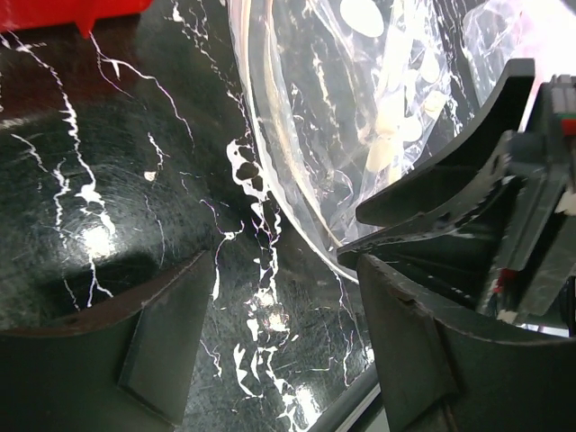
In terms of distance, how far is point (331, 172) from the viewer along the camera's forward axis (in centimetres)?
27.6

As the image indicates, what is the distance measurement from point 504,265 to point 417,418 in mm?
77

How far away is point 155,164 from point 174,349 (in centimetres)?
11.7

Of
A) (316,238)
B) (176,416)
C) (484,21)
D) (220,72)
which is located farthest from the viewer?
(484,21)

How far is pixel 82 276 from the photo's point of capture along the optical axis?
6.45 inches

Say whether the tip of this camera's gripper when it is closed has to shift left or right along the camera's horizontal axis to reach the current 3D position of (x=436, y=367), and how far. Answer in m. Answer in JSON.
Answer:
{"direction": "right", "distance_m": 0.034}

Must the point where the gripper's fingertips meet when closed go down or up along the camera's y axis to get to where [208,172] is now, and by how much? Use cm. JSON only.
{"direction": "up", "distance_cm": 4.7}

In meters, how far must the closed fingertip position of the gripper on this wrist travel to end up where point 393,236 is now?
0.058

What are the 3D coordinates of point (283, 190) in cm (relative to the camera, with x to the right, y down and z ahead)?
(-0.4, -2.0, 24.4)

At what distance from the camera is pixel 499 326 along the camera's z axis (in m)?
0.078

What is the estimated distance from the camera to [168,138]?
7.68 inches

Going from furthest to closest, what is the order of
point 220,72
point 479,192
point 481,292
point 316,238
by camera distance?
point 316,238, point 220,72, point 481,292, point 479,192

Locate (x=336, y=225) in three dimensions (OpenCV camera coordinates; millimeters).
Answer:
(37, 5, 276)

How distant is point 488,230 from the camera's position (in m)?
0.133

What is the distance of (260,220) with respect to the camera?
23.0 centimetres

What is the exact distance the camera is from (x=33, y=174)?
0.508 ft

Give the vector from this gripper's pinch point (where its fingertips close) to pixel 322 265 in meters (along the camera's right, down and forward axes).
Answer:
(0.027, 0.016, 0.113)

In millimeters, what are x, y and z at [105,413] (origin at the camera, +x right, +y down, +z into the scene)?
(-36, 38, 69)

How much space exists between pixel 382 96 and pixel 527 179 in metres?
0.240

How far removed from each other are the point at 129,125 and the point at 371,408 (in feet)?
0.910

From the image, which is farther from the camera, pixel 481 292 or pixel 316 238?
pixel 316 238

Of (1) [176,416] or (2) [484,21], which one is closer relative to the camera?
(1) [176,416]

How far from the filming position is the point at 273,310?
0.231m

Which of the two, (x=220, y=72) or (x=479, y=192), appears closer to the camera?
(x=479, y=192)

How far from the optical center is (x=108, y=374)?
64 mm

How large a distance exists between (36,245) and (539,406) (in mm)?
181

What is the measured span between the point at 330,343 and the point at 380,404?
86 mm
